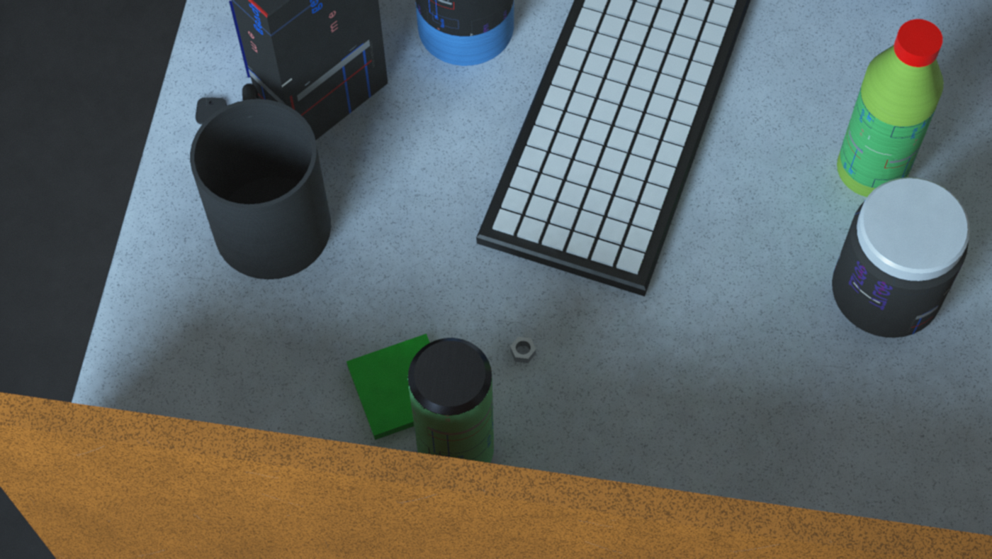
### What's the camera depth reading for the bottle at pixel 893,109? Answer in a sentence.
The camera sees the bottle at pixel 893,109 at a depth of 1.19 metres.

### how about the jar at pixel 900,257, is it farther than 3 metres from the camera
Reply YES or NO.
NO

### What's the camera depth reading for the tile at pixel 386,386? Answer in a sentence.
The distance from the camera to the tile at pixel 386,386 comes out to 1.22 metres.

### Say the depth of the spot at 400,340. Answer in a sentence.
The depth of the spot at 400,340 is 1.25 metres.

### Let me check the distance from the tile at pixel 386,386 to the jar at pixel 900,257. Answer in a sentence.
A straight line from the tile at pixel 386,386 to the jar at pixel 900,257 would be 0.36 metres long.

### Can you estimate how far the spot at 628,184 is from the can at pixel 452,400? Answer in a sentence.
The can at pixel 452,400 and the spot at 628,184 are 0.28 metres apart.

